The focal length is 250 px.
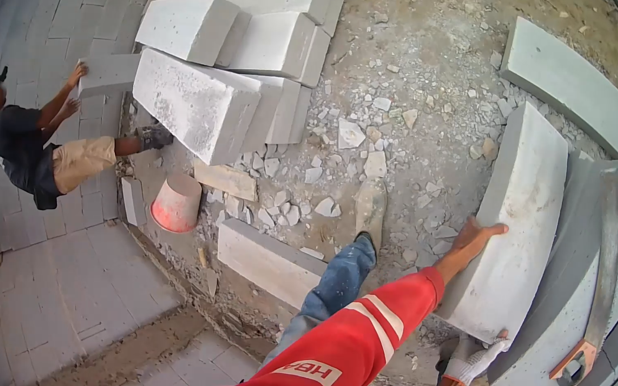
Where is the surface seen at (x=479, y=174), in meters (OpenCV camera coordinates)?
(0.535, -0.064, 0.659)

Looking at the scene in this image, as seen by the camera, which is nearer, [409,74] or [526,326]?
[526,326]

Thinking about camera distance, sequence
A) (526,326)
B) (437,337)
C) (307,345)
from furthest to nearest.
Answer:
(437,337)
(526,326)
(307,345)

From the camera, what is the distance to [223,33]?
1.905ft

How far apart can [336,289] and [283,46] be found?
0.675 meters

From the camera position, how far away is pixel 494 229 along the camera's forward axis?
377 millimetres

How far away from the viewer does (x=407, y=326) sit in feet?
1.031

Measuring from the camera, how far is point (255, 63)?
0.681m

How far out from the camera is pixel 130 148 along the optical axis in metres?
1.049

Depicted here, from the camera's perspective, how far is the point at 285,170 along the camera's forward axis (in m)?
0.962

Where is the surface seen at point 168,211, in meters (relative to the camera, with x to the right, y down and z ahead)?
(-0.682, 0.085, 1.088)

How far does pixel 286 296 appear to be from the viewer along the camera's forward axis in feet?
3.074

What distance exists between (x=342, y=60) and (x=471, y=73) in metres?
0.441

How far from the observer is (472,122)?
0.647 m

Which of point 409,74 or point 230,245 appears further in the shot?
point 230,245

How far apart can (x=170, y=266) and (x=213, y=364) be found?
80.7 cm

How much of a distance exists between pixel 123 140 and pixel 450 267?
4.560ft

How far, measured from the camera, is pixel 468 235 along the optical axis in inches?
15.99

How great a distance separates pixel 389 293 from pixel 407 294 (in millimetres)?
30

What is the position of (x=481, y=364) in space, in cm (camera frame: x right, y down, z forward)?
(32.7, 32.6, 31.1)

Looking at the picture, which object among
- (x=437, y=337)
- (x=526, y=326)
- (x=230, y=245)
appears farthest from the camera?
(x=230, y=245)

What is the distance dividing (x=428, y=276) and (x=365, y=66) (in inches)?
27.26

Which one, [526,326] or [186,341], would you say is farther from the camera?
[186,341]
